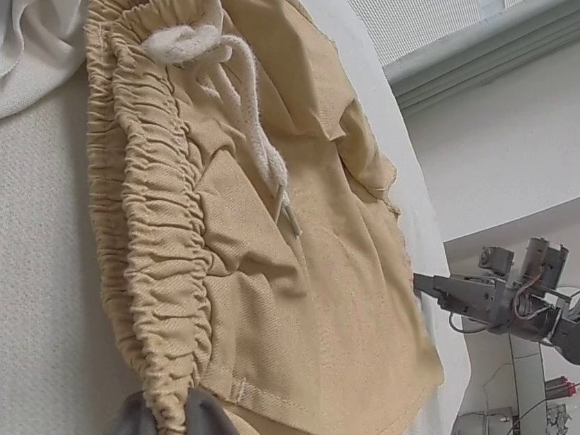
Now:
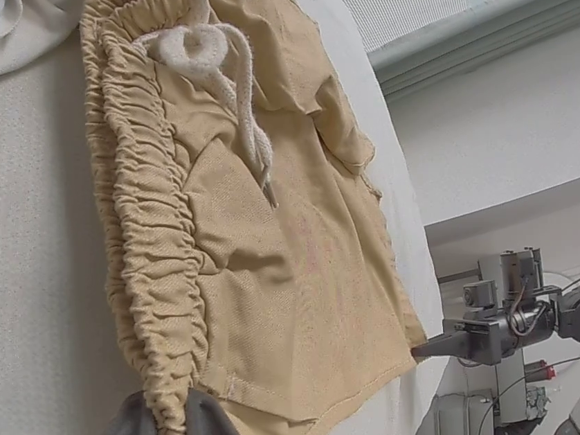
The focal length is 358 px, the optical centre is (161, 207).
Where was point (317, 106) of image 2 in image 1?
[341, 131]
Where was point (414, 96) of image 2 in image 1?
[429, 110]
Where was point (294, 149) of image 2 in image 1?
[316, 177]
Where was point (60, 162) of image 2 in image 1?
[66, 215]
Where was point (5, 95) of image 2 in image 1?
[5, 141]
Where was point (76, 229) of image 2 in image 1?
[84, 291]
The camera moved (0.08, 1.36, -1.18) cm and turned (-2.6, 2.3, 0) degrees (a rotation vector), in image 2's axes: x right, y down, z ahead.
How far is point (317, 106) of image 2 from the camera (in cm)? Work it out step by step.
In image 1: (341, 131)
Lens distortion: too large to triangulate
Depth ≈ 25.5 cm
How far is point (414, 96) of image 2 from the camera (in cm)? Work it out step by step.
In image 1: (429, 110)
Lens distortion: too large to triangulate
Depth ≈ 176.7 cm
